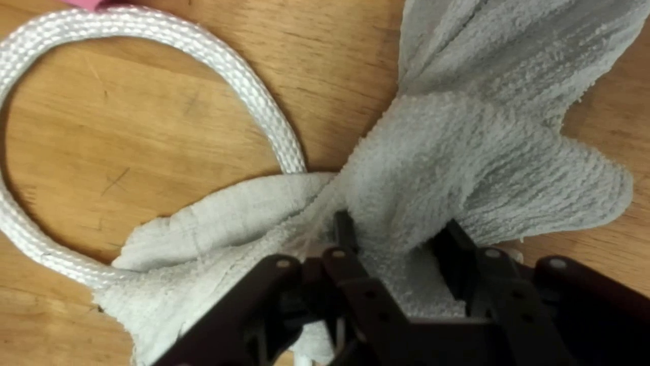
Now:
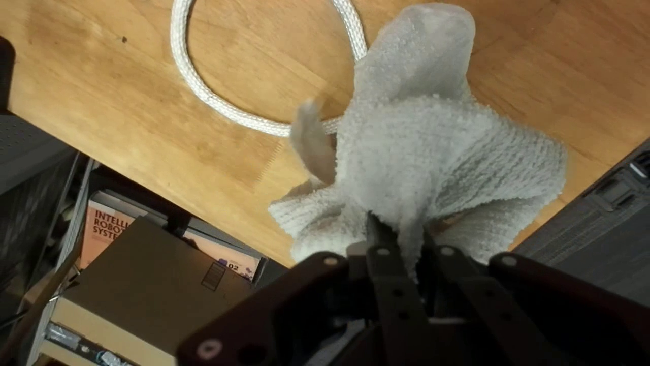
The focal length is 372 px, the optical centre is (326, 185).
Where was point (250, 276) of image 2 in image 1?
out of view
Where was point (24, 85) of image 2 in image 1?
out of view
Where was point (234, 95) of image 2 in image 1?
hidden
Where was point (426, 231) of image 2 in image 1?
on the gripper
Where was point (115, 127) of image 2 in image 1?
out of view
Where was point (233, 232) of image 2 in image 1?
out of view
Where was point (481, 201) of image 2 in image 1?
moved
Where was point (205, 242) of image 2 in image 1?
out of view
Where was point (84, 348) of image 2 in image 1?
out of view
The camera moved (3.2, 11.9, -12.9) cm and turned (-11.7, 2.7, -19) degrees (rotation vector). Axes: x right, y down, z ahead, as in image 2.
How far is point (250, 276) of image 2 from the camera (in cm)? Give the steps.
Same point in image 1: out of view, so can't triangulate
Depth by eye ≈ 95.8 cm
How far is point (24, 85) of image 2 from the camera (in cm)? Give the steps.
Same point in image 1: out of view, so can't triangulate
Depth by eye ≈ 40.0 cm
